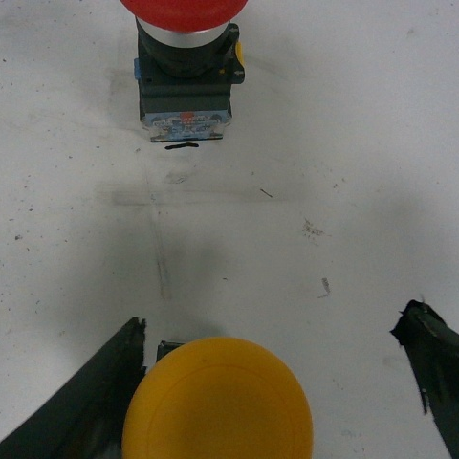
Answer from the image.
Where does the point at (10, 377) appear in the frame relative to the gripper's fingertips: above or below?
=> below
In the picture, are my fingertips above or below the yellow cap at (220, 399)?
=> above
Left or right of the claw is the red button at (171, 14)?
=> left
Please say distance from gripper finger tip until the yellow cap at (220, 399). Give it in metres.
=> 0.030
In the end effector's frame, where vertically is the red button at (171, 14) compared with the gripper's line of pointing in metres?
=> up: 0.070
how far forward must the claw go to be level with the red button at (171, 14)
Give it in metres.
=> 0.038
